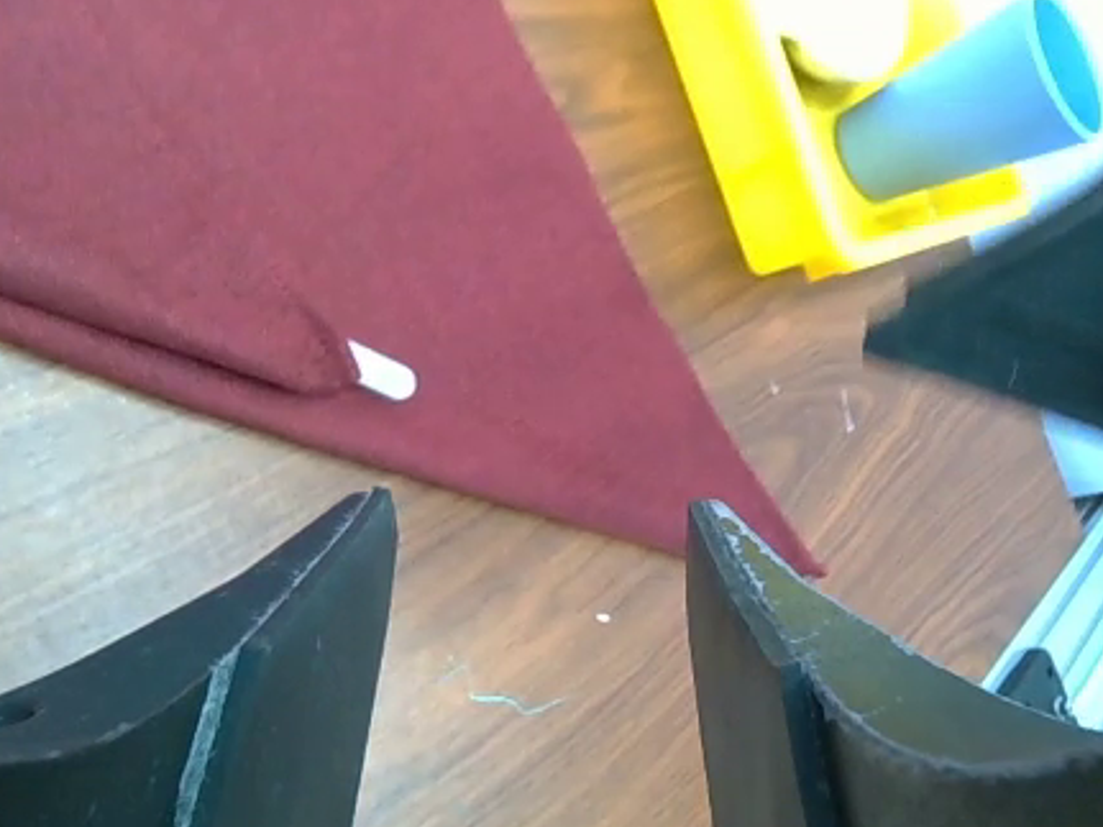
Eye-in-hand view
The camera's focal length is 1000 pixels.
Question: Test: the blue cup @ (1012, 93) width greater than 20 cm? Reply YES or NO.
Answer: NO.

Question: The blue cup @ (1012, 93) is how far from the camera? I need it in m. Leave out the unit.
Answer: 0.516

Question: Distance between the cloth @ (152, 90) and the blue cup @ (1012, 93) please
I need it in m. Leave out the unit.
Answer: 0.414

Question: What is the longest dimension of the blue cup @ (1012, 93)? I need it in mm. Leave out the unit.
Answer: 144

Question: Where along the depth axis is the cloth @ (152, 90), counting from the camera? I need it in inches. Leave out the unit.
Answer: 12.5

